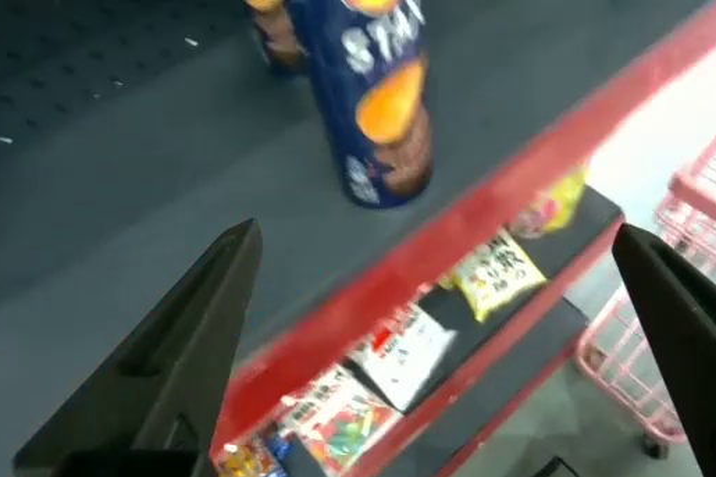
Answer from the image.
deeper object, the can at pixel [359, 35] vs the yellow lid at pixel [387, 106]	The yellow lid
the yellow lid at pixel [387, 106] overall length	43 mm
